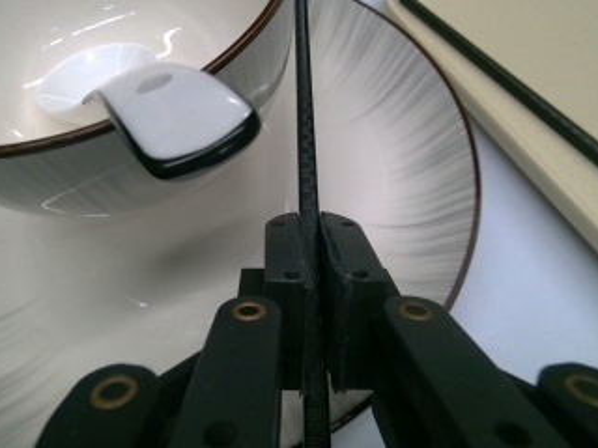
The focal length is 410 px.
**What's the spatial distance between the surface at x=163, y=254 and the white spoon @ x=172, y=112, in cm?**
8.6 cm

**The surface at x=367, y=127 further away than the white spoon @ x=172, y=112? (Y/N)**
Y

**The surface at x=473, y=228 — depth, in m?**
0.110 m

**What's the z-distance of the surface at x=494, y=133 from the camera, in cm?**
15.6 cm

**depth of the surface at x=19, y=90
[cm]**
12.8 cm

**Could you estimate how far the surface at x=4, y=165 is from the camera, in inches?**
2.9 in

